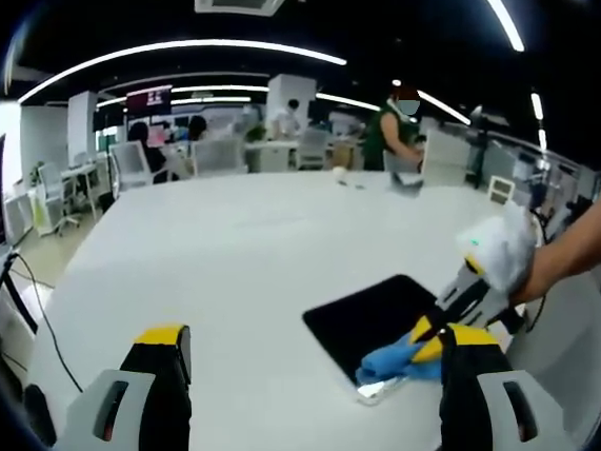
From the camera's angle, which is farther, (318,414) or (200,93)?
(200,93)

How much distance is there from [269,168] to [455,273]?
2.73 metres

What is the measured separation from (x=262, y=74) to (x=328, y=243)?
541.9 centimetres

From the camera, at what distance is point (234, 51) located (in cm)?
357.5

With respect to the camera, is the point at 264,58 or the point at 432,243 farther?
the point at 264,58

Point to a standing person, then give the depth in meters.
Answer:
[393,130], 1.363 meters

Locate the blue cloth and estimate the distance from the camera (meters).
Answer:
[391,360], 0.198 meters

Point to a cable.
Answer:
(51, 335)

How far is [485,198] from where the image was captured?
1200 mm

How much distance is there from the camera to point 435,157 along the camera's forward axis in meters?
1.16

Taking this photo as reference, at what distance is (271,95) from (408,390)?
19.263ft

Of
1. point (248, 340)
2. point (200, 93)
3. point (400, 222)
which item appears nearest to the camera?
point (248, 340)

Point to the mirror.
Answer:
(366,313)

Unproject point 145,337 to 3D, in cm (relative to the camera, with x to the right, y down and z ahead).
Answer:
(-7.3, 5.2, 7.6)

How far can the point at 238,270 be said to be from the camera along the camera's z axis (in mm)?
389

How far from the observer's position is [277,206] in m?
0.70

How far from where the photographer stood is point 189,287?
0.33 m

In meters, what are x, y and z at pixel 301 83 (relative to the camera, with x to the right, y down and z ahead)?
(-0.008, -3.508, 4.749)

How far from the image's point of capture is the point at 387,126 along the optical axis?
1.38 metres

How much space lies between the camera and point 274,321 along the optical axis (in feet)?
0.94

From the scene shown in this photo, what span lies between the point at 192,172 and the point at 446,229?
8.106ft
